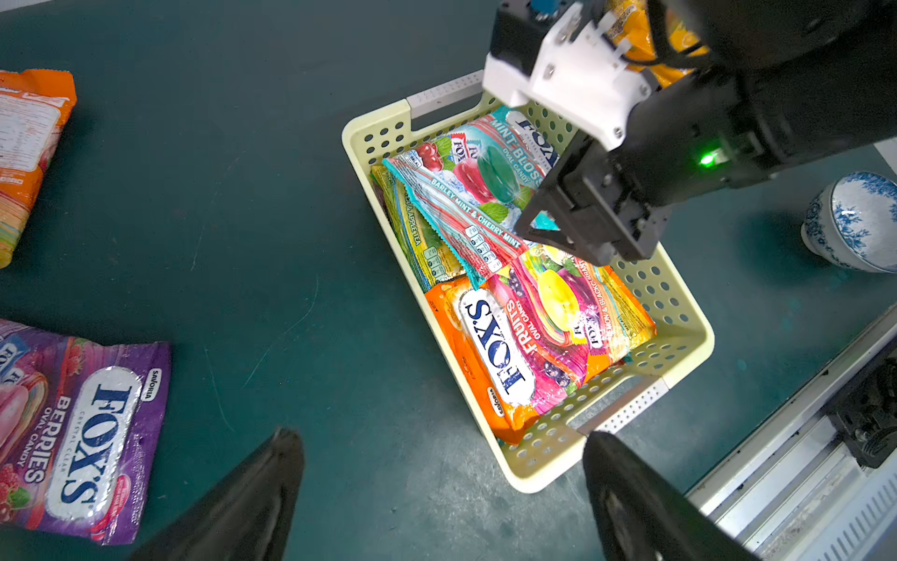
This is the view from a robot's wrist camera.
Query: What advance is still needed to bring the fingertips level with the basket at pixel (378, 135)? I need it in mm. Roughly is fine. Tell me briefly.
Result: 232 millimeters more.
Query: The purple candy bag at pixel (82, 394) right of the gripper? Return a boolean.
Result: false
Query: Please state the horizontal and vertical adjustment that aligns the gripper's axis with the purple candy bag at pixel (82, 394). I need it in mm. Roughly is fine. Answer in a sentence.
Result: To center the purple candy bag at pixel (82, 394) on the tool axis, the gripper moves 265 millimeters left and 91 millimeters down.
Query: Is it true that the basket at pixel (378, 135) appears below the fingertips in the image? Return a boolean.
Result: False.
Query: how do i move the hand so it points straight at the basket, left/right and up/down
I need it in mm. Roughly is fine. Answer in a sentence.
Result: Move 57 millimeters left and 64 millimeters up to align with the basket.
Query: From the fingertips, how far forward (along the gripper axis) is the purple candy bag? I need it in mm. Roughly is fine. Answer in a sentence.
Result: It's 105 millimeters.
